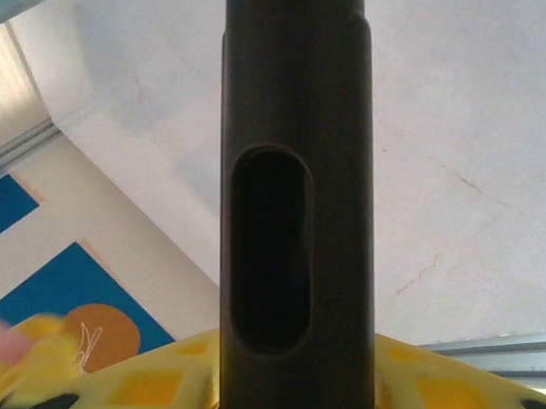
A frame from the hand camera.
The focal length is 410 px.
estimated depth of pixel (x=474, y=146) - 22 cm
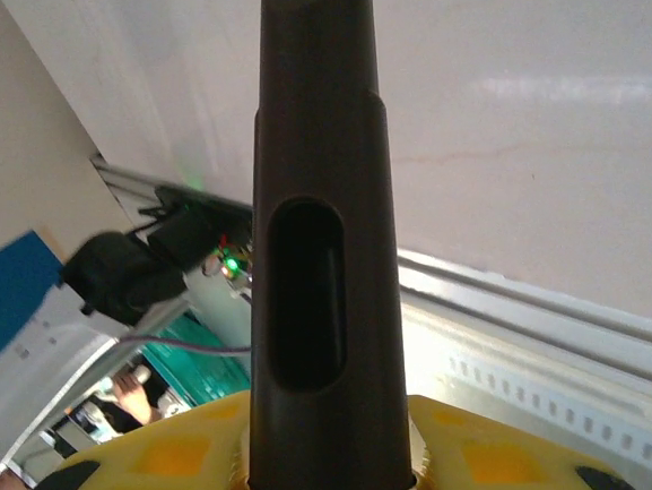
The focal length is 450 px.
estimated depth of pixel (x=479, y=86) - 19 cm
